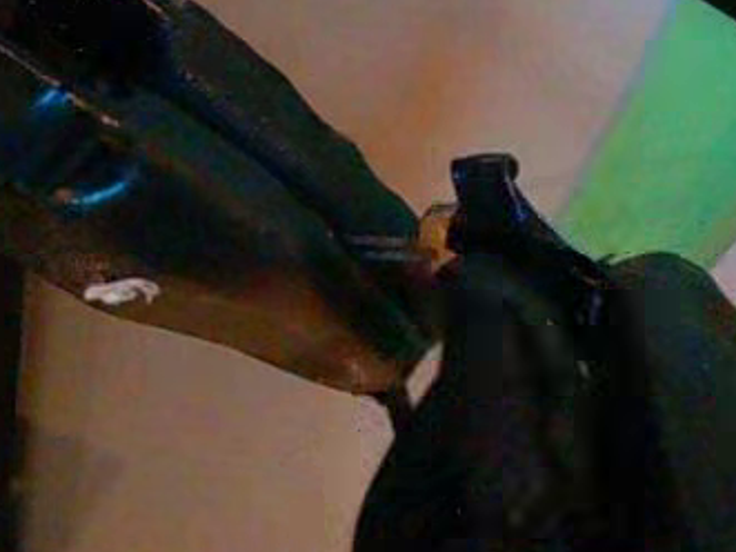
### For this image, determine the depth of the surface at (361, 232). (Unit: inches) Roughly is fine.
4 in

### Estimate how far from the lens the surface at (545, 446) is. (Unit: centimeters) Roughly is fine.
6 cm

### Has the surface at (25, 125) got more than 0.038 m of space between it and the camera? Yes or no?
Yes

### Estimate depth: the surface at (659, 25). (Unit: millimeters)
247 mm

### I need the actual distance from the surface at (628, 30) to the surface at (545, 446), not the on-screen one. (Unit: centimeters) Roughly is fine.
22 cm

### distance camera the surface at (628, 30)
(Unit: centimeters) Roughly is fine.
26 cm

